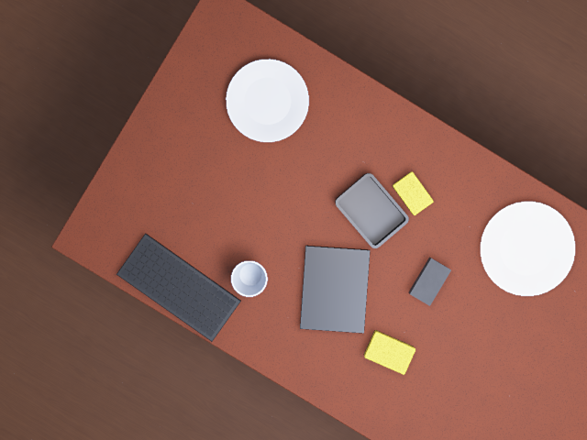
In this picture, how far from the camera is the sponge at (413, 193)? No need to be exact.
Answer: It's 298 centimeters away.
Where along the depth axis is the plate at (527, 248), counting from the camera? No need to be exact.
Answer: 302 centimeters from the camera.
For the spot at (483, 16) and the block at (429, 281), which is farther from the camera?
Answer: The spot at (483, 16) is further away.
